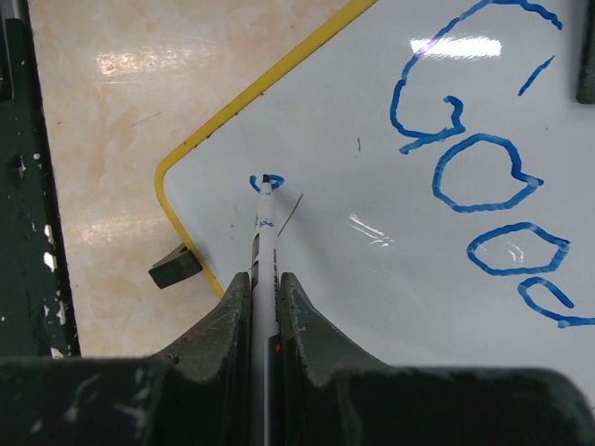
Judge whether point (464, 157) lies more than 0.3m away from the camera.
No.
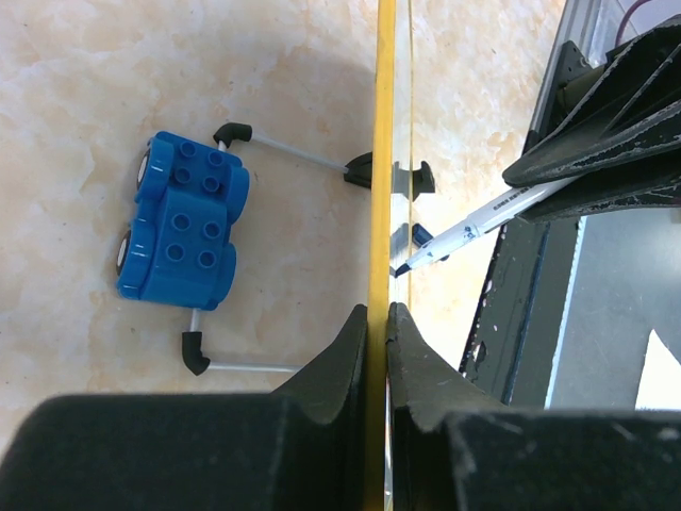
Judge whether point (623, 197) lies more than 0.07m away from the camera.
Yes.
